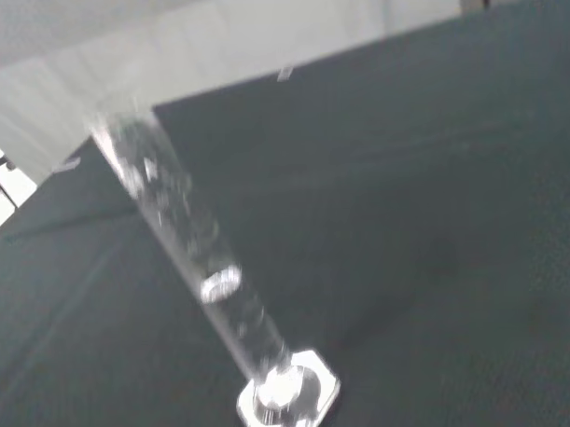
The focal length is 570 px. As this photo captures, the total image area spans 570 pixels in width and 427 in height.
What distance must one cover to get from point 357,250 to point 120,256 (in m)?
0.249

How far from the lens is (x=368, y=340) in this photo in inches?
13.61

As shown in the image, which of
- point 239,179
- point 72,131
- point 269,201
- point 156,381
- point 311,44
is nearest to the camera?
point 156,381

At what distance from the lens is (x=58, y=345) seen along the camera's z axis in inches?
18.39

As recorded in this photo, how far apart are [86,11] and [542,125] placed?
167.0cm

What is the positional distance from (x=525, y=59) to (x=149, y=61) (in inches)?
59.82

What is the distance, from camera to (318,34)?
1.791 metres

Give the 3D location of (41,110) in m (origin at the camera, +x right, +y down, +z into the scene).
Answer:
(-0.857, -0.364, 2.042)

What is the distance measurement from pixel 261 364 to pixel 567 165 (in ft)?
0.898

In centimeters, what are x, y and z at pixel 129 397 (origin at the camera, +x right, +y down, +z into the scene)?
(-10.4, 12.3, 38.4)

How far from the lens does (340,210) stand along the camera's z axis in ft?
1.566

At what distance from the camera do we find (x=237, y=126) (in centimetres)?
72.7

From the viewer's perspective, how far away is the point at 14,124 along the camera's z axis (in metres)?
2.089

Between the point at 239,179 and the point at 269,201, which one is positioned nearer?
the point at 269,201

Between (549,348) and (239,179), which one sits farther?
(239,179)

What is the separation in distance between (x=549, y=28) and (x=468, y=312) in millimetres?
431

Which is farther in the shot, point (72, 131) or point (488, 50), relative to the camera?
point (72, 131)

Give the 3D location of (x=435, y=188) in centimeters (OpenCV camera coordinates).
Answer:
(12.0, -2.0, 45.3)

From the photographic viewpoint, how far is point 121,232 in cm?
59.6

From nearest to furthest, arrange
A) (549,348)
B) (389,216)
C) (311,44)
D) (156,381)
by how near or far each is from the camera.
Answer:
(549,348) < (156,381) < (389,216) < (311,44)

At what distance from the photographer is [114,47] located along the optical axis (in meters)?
1.873

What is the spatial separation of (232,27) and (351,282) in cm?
155.5

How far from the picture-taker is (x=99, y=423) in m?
0.374
